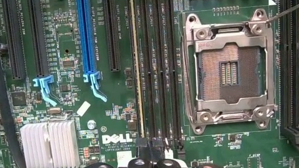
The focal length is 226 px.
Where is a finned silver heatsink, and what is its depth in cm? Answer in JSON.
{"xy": [49, 145], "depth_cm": 19.3}
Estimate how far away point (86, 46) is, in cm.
18.3
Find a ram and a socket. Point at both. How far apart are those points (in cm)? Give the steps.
Ram: pixel (135, 55), depth ≈ 17.8 cm
Socket: pixel (231, 70), depth ≈ 19.0 cm
Difference across the image ≈ 8.2 cm
Depth difference = 19.0 - 17.8 = 1.2 cm
Straight-line distance = √(difference across the image² + depth difference²) = √(8.2² + 1.2²) = 8.3 cm
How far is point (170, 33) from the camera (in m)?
0.187
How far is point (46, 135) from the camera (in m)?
0.192
